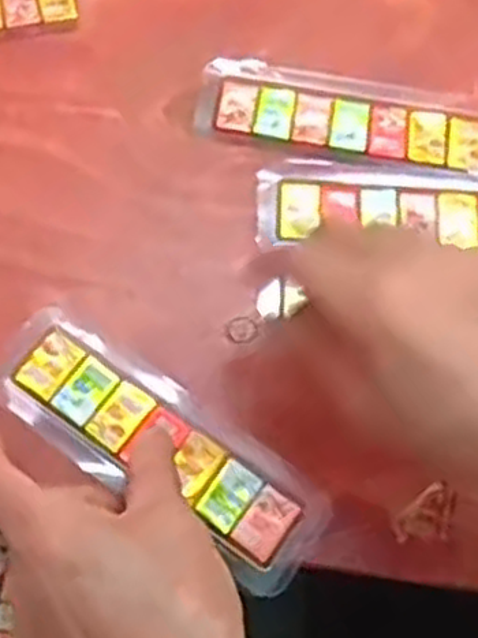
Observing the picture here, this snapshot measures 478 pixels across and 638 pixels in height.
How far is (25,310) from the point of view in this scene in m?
0.38

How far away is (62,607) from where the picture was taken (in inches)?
11.28

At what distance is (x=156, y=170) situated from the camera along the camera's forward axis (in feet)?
1.36

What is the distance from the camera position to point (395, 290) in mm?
299

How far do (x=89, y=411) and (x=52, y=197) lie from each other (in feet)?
0.35

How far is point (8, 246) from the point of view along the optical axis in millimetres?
393

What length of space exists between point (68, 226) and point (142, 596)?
0.590ft

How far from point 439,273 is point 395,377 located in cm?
3.8

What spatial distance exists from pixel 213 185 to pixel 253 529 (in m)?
0.15

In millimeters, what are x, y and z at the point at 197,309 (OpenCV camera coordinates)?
(-18, -4, 393)

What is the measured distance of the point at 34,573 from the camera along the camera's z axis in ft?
0.95

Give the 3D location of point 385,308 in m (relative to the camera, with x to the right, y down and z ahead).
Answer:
(0.046, -0.003, 0.296)

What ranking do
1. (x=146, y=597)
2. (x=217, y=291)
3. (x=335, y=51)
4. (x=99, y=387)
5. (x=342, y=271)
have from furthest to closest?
1. (x=335, y=51)
2. (x=217, y=291)
3. (x=99, y=387)
4. (x=342, y=271)
5. (x=146, y=597)

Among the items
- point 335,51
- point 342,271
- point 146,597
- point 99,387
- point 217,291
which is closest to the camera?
point 146,597

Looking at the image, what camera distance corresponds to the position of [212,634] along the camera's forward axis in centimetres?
27.8

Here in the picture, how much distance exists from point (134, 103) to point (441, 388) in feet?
0.69

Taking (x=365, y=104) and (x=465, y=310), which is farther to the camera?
(x=365, y=104)

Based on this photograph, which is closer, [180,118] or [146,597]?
[146,597]

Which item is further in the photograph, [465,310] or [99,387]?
[99,387]

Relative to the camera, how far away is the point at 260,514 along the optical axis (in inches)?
13.65

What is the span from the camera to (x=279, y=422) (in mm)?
379

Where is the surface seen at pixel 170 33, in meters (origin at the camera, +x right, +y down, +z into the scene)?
(-0.033, -0.134, 0.436)
